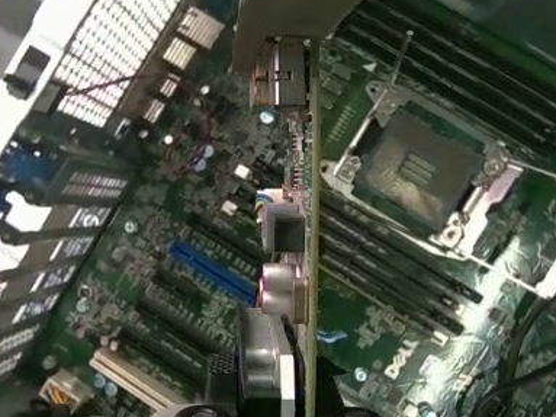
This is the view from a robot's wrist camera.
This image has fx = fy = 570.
1. Where along the depth axis is the spot at pixel (100, 302), counting from the camera, in cm? Tell me briefly.
35.1 cm from the camera.
2. What's the distance from my viewpoint to the CPU socket at (418, 169), in cm? Tell me briefly.
Maybe 34.1 cm.
3. distance from camera to the spot at pixel (192, 119), in cm? Tell me briefly.
Approximately 34.9 cm.
